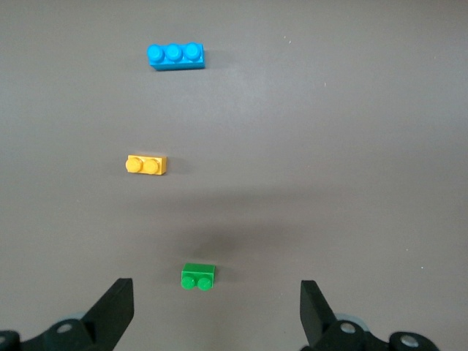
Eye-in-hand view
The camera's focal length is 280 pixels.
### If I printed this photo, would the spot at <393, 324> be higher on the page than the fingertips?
No.

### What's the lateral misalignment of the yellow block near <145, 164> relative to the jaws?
About 15.5 cm to the left, I think.

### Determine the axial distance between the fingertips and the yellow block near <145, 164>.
About 35.3 cm.

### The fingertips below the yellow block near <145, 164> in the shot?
Yes.

